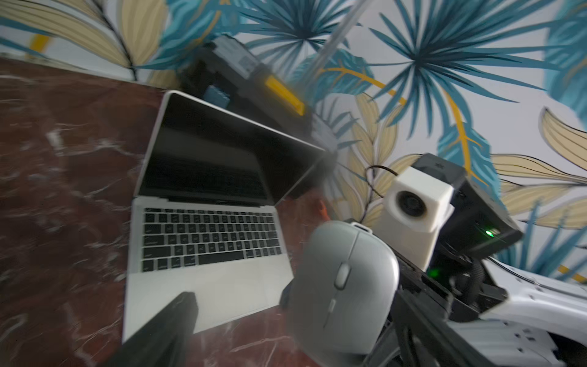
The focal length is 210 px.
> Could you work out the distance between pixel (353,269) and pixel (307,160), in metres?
Around 0.34 metres.
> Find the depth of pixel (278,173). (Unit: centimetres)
About 45 centimetres from the camera.
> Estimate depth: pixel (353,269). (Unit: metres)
It's 0.12 metres away.
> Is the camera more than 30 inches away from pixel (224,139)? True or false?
false
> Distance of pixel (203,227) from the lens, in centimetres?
I'd say 40 centimetres.
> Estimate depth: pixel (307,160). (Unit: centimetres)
I'd say 44 centimetres.
